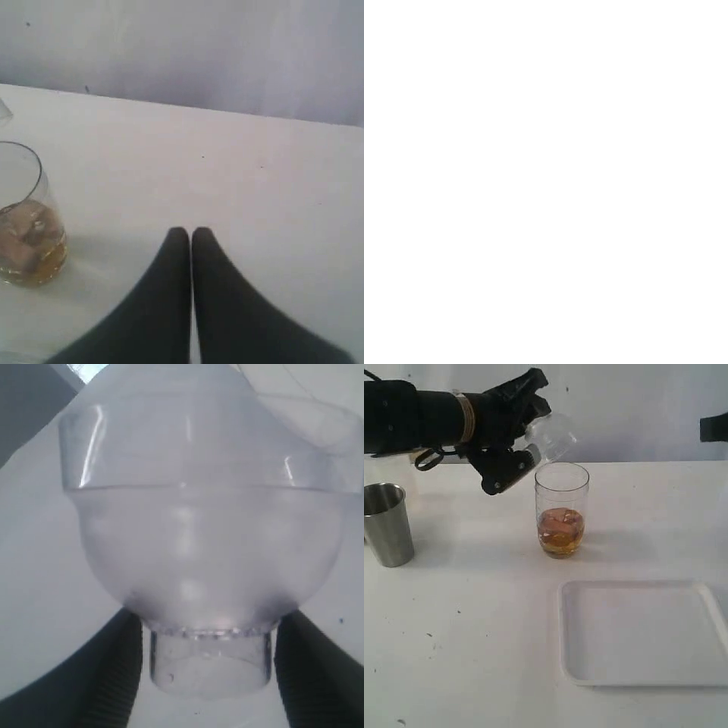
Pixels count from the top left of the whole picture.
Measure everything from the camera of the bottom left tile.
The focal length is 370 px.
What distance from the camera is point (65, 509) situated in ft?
1.823

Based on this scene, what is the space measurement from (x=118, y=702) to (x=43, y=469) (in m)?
0.555

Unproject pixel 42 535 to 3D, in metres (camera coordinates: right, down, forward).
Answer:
(-0.199, -0.015, 0.550)

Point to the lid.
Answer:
[209, 531]

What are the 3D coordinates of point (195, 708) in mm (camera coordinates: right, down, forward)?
(15, 179, 424)

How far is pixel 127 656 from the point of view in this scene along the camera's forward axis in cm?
10.1

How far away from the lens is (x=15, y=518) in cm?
57.3

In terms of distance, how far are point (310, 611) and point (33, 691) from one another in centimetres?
38.9

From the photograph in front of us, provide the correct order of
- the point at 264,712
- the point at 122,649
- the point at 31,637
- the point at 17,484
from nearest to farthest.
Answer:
1. the point at 122,649
2. the point at 264,712
3. the point at 31,637
4. the point at 17,484

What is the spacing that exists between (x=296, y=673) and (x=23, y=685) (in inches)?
18.34

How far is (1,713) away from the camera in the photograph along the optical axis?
6.6 centimetres

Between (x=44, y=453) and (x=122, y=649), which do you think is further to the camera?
(x=44, y=453)

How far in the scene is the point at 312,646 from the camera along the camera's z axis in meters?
0.090

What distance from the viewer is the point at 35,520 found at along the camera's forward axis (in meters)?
0.562

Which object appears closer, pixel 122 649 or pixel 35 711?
pixel 35 711

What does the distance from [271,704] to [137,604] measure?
0.344 metres

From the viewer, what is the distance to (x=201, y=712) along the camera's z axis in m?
0.421

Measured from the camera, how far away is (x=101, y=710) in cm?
8.1
